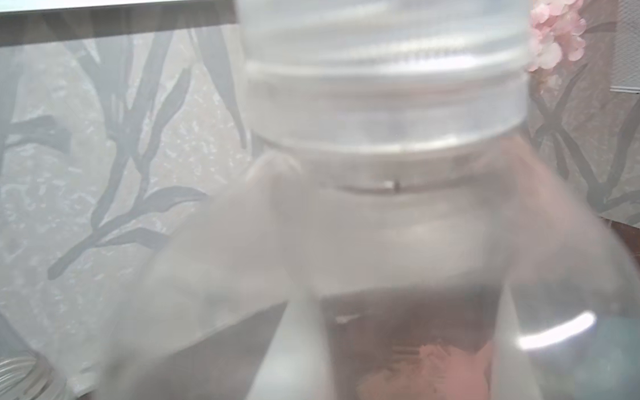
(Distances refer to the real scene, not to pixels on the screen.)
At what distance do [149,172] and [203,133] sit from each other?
77mm

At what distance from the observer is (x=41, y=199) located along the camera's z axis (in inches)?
19.38

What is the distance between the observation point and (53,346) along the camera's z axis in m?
0.53

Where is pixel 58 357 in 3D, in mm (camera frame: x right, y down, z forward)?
(-296, 175, 532)

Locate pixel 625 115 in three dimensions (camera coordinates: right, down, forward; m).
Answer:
(0.517, -0.136, 0.552)

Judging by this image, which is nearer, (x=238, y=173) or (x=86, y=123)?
(x=86, y=123)

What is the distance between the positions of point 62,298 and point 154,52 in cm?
28.7

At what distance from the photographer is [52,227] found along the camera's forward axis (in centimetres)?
50.1

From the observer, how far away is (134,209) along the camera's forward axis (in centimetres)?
53.2

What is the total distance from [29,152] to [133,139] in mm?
91

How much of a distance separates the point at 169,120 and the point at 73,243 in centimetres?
16.8

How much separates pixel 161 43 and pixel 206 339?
45.7 cm

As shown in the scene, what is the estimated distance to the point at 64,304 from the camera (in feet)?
1.72

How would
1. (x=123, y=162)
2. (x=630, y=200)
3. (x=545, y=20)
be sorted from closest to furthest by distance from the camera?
(x=545, y=20) < (x=123, y=162) < (x=630, y=200)

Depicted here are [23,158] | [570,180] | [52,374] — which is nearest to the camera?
[52,374]

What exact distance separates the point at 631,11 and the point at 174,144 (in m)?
0.63

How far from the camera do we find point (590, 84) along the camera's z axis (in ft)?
1.95

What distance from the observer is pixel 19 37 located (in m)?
0.45

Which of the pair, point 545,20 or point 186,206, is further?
point 186,206

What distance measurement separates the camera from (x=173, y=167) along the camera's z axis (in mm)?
540

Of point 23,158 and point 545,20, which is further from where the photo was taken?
point 23,158

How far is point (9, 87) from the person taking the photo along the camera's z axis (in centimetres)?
45.9

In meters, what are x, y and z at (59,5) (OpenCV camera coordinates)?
(-0.233, -0.169, 0.425)
